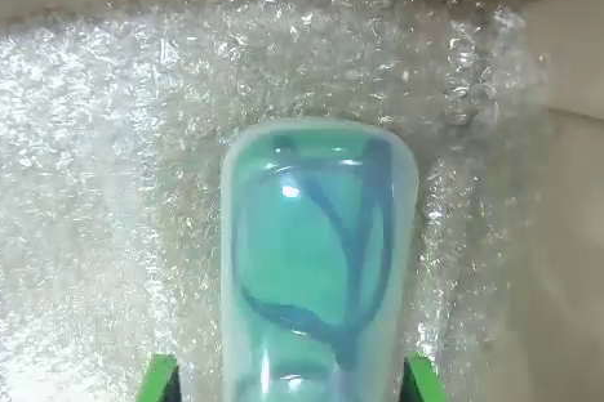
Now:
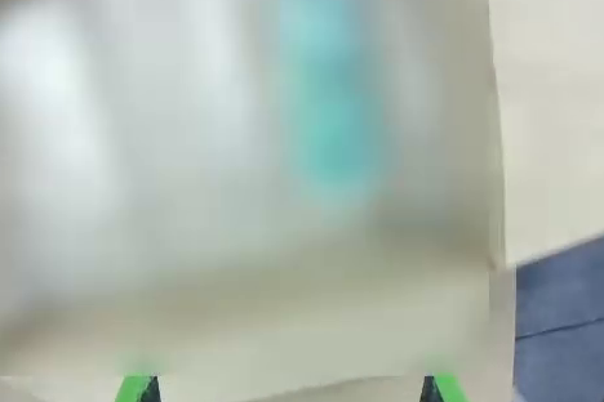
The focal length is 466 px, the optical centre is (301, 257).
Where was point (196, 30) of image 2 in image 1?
[90, 206]
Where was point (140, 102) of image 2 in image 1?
[3, 295]
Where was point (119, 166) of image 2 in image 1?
out of view
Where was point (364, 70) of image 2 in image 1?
[363, 345]
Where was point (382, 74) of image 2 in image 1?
[391, 350]
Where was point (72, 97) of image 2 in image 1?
out of view
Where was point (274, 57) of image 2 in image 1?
[214, 284]
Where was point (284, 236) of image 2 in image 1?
out of view
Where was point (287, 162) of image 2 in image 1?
out of view
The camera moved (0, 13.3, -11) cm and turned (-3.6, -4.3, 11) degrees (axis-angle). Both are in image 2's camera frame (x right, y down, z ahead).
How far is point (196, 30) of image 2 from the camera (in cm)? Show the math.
Same point in image 1: (90, 206)
Lens distortion: too large to triangulate
Estimated depth ≈ 27.4 cm
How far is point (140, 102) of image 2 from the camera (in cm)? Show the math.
Same point in image 1: (3, 295)
Lens distortion: too large to triangulate
Estimated depth ≈ 29.1 cm
